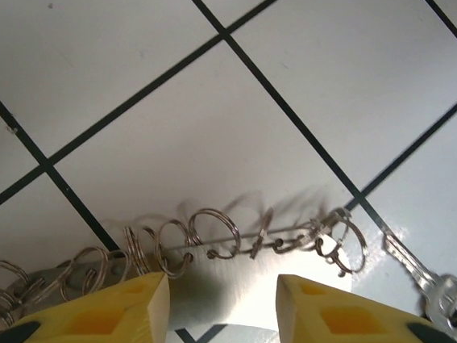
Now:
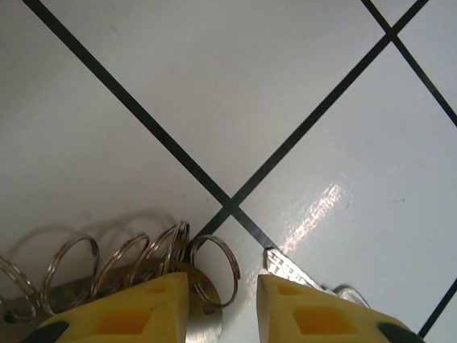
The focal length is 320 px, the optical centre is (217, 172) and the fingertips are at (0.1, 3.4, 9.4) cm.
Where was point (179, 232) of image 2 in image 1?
[330, 215]
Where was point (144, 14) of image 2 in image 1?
[305, 57]
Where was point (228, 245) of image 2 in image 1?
[358, 227]
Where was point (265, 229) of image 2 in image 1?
[385, 219]
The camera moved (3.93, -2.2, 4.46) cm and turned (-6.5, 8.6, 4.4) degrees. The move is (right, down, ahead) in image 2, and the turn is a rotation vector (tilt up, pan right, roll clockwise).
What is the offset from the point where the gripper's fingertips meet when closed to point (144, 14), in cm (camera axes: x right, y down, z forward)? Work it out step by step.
In image 1: (305, 57)
Lens distortion: small
Without the rotation = (305, 57) rotated by (6.5, -8.6, -4.4) degrees = (247, 13)
Shift in x = 247 - 144 = 103 px
Pixels from centre = 247 - 217 = 30 px
Depth = (focal length * move right - pixels from centre * move ahead) / shift = (320 * 3.93 - 30 * 4.46) / 103 = (1257.6 - 133.8) / 103 = 1123.8 / 103 = 10.9 cm
Right of the camera = (x - centre x) * depth / focal length = (144 - 217) * 10.9 / 320 = -2.5 cm
Down from the camera = (y - centre y) * depth / focal length = (14 - 172) * 10.9 / 320 = -5.4 cm
Offset = (right, down, depth) - fingertips = (-2.5, -5.4, 10.9) - (0.1, 3.4, 9.4) = (-2.6, -8.8, 1.5) cm
Between the fingers? no
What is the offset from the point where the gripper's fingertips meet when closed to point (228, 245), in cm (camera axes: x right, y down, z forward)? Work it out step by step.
In image 1: (358, 227)
Lens distortion: small
Without the rotation = (358, 227) rotated by (6.5, -8.6, -4.4) degrees = (305, 180)
Shift in x = 305 - 228 = 77 px
Pixels from centre = 305 - 217 = 88 px
Depth = (focal length * move right - pixels from centre * move ahead) / shift = (320 * 3.93 - 88 * 4.46) / 77 = (1257.6 - 392.48) / 77 = 865.12 / 77 = 11.2 cm
Right of the camera = (x - centre x) * depth / focal length = (228 - 217) * 11.2 / 320 = 0.4 cm
Down from the camera = (y - centre y) * depth / focal length = (245 - 172) * 11.2 / 320 = 2.6 cm
Offset = (right, down, depth) - fingertips = (0.4, 2.6, 11.2) - (0.1, 3.4, 9.4) = (0.3, -0.8, 1.8) cm
Between the fingers? no
